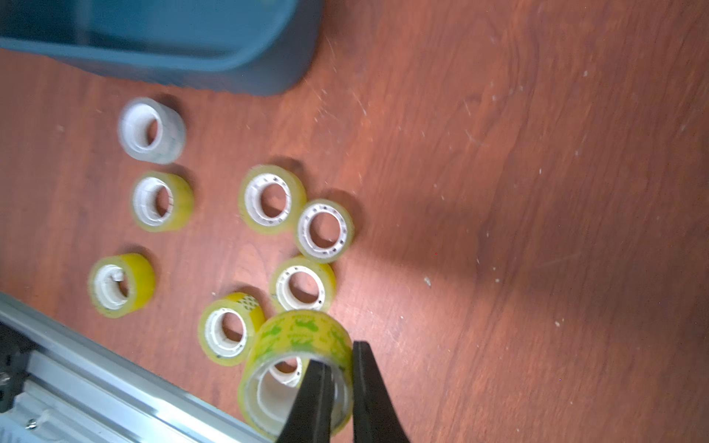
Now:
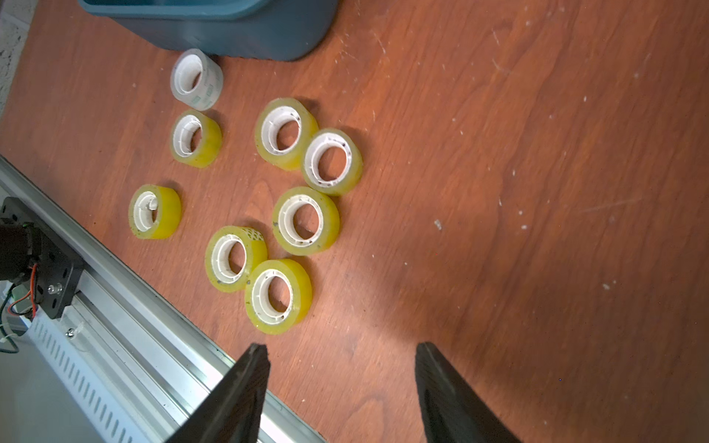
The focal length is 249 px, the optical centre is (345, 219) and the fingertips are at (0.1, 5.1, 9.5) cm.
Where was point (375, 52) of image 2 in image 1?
[356, 113]
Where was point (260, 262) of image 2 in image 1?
[260, 327]
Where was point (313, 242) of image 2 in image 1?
[315, 308]
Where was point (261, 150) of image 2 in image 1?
[247, 218]
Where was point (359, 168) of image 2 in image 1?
[351, 232]
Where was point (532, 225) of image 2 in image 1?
[503, 278]
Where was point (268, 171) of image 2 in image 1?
[254, 233]
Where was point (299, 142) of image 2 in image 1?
[290, 213]
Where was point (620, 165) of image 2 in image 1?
[566, 228]
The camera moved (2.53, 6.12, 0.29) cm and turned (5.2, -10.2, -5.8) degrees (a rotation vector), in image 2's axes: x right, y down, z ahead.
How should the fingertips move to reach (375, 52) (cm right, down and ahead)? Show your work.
In image 1: (356, 113)
Lens distortion: small
Without the rotation = (356, 113) rotated by (-5.2, 10.2, 5.8) degrees = (410, 140)
Shift in y = 140 - 52 = 88 px
Pixels from centre = 140 - 219 = -79 px
Depth = (focal length × move down - pixels from centre × move ahead) / shift = (249 × 6.12 - (-79) × 0.29) / 88 = (1523.88 - (-22.91)) / 88 = 1546.79 / 88 = 17.6 cm
Right of the camera ≈ 2.1 cm
Down from the camera ≈ -11.1 cm
From the fingertips = (right, down, depth) - fingertips = (2.1, -11.1, 17.6) - (0.1, 5.1, 9.5) = (2.0, -16.2, 8.1) cm
Is that point where the fingertips would close? no
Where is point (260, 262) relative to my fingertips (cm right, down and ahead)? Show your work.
In image 1: (260, 327)
Lens distortion: small
Without the rotation = (260, 327) rotated by (-5.2, 10.2, 5.8) degrees = (293, 342)
Shift in y = 342 - 262 = 80 px
Pixels from centre = 342 - 219 = 123 px
Depth = (focal length × move down - pixels from centre × move ahead) / shift = (249 × 6.12 - 123 × 0.29) / 80 = (1523.88 - 35.67) / 80 = 1488.21 / 80 = 18.6 cm
Right of the camera ≈ -6.4 cm
Down from the camera ≈ 3.0 cm
From the fingertips = (right, down, depth) - fingertips = (-6.4, 3.0, 18.6) - (0.1, 5.1, 9.5) = (-6.5, -2.1, 9.1) cm
Is that point where the fingertips would close? no
